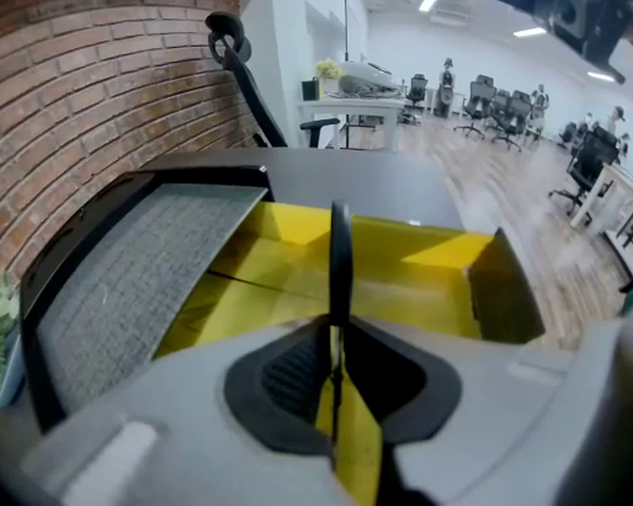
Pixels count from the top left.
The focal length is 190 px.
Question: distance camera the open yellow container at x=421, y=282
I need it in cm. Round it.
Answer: Looks like 14 cm.

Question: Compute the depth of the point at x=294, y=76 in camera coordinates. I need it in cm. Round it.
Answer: Looks like 80 cm.

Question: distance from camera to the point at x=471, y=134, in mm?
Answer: It's about 2593 mm away.

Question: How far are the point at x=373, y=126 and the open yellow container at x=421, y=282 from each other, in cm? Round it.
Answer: approx 387 cm

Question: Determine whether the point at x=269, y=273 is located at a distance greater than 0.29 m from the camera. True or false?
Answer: false

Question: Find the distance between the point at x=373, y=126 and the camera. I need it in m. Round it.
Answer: About 2.96 m.

